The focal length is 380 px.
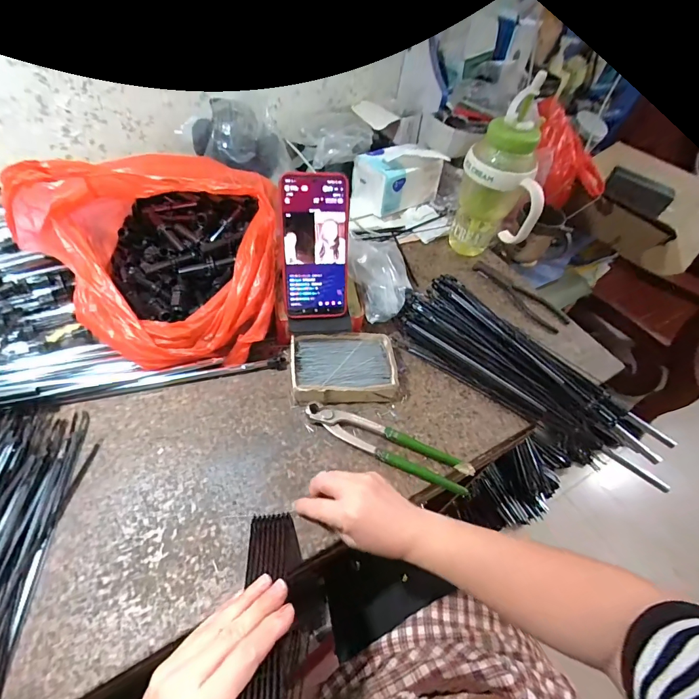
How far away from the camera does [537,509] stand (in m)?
1.084

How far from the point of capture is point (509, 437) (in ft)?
1.548

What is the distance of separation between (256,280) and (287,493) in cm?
24.2

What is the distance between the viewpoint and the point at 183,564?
0.349 meters

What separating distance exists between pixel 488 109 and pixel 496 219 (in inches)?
8.09

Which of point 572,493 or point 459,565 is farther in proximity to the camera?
point 572,493

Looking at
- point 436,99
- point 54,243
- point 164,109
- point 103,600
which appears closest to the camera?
point 103,600

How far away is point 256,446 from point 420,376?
233 mm

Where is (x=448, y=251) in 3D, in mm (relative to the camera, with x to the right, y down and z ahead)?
(185, -182, 698)

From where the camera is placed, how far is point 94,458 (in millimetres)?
397

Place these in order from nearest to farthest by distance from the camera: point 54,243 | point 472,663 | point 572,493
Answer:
point 472,663 → point 54,243 → point 572,493

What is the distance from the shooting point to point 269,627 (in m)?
0.260

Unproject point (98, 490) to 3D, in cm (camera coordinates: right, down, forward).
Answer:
(-25.3, 14.2, 37.9)

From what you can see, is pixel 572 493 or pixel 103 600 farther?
pixel 572 493

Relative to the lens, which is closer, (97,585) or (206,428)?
(97,585)

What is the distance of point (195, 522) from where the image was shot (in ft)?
1.218

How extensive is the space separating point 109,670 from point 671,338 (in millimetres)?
1429

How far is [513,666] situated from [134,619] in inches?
14.71

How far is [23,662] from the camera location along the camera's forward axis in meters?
0.298

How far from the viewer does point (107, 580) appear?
1.100 ft

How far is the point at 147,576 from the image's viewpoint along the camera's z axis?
34.1 cm

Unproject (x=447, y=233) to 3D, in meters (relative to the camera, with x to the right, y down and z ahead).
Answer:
(0.183, -0.217, 0.701)

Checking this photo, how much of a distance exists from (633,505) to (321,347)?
117.2cm
